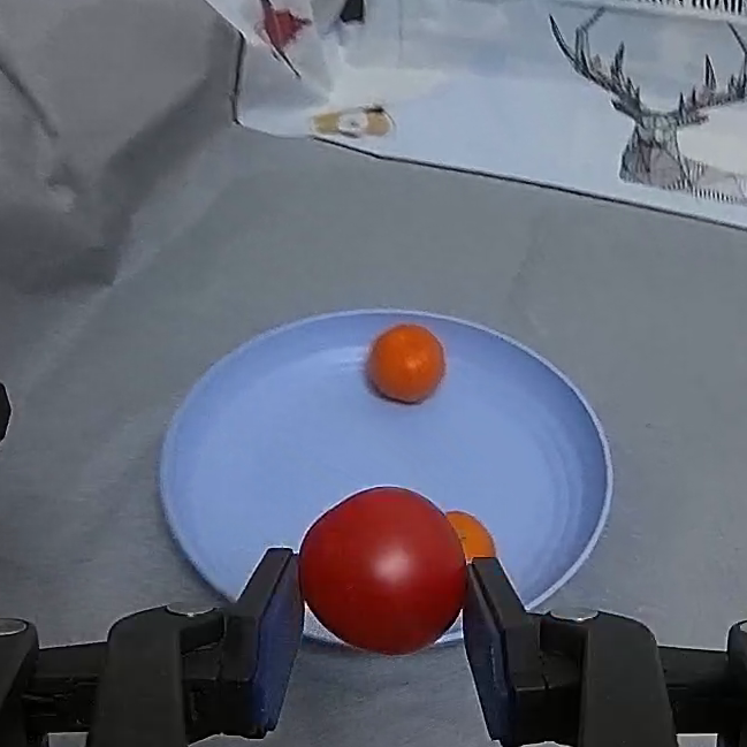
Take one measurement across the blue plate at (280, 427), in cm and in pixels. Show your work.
Actual span ≈ 19.7 cm
Edge pixels: (163, 450), (610, 462)
Span in the image = √((610 − 163)² + (462 − 450)²) = 447 px
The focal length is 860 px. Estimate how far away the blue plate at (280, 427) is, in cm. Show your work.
Depth = focal length × actual span / span in the image = 860 × 19.7 / 447 = 37.9 cm
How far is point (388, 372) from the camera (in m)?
0.415
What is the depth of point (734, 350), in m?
0.455
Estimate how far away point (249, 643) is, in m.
0.099
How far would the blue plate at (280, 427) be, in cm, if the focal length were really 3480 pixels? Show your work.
Depth = focal length × actual span / span in the image = 3480 × 19.7 / 447 = 153.4 cm
